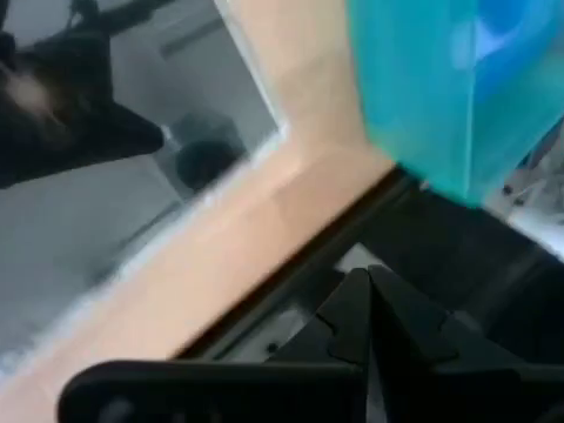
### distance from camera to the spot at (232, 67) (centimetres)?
15.9 centimetres

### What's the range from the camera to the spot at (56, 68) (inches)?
4.9 inches

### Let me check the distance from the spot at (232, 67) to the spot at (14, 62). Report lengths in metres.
0.072 metres

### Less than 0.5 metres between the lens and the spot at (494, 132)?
yes

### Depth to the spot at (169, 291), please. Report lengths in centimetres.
18.7 centimetres

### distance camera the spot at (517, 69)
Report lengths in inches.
10.6 inches

